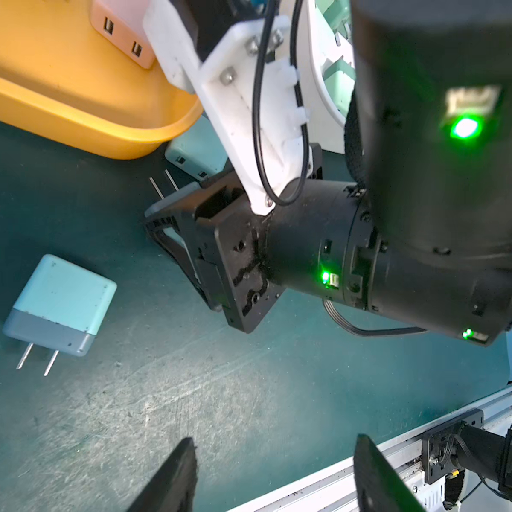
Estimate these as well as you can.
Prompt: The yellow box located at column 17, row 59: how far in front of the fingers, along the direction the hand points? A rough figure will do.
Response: roughly 14cm

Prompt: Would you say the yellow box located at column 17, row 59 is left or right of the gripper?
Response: left

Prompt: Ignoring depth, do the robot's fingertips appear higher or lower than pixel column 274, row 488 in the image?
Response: higher

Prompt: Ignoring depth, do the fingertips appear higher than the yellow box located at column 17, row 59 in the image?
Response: no

